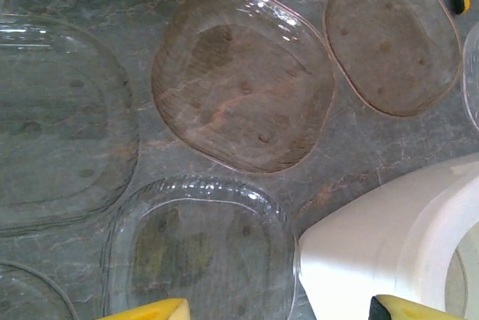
The physical width of the plates comes out to 0.152m.
The camera's distance to the countertop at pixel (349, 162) comes out to 0.317m.
